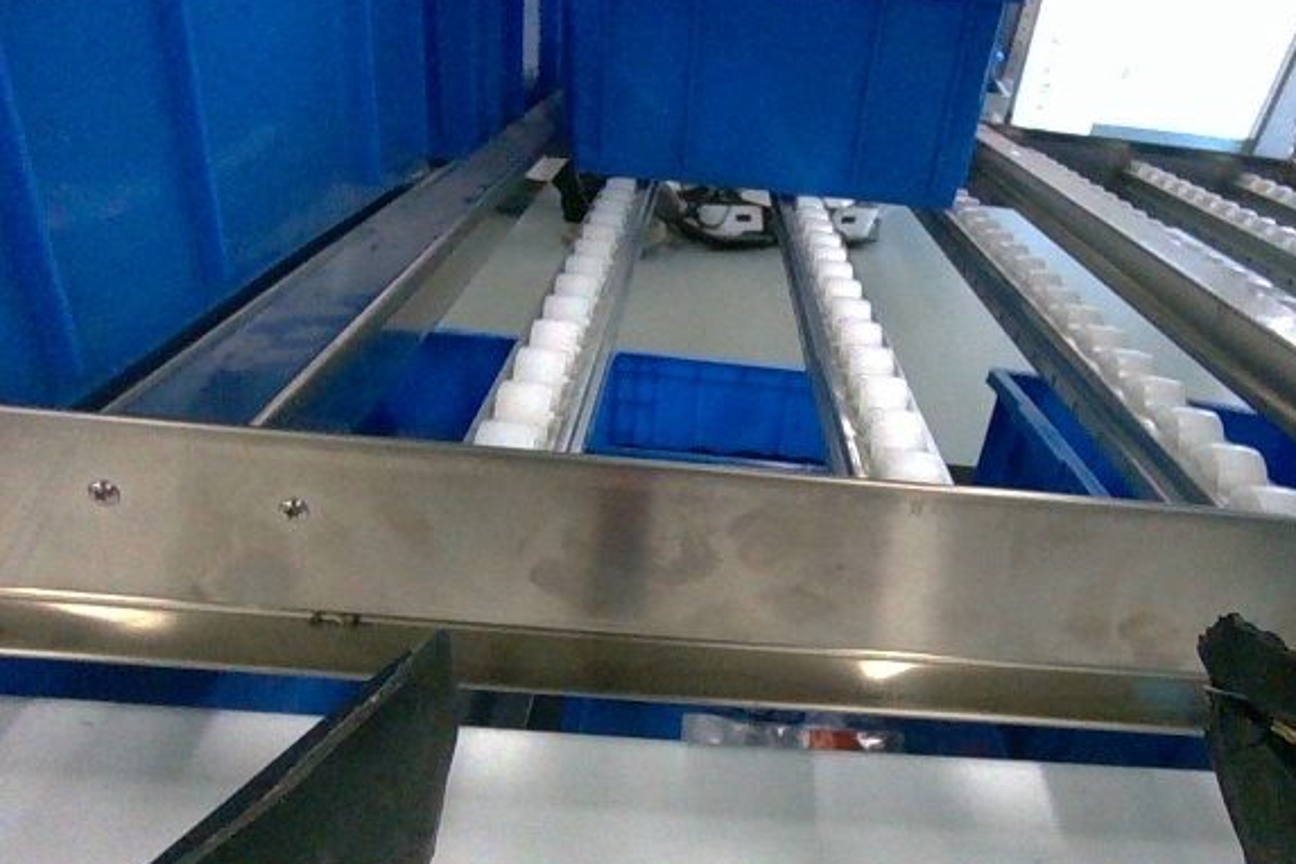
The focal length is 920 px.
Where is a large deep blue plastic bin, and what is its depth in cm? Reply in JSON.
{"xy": [727, 64], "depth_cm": 68.7}
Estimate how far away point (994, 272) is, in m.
0.661
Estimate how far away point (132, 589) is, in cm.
28.4
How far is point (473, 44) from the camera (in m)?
0.674
